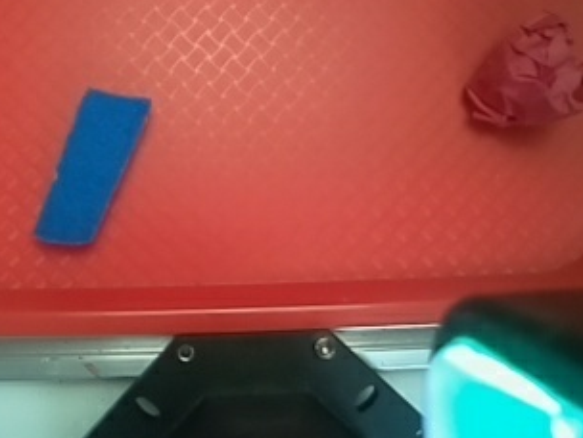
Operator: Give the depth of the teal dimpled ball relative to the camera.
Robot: I don't see the teal dimpled ball anywhere in the frame.
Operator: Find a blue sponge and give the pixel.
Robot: (96, 170)
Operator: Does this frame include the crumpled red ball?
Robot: yes
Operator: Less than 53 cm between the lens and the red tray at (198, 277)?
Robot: yes
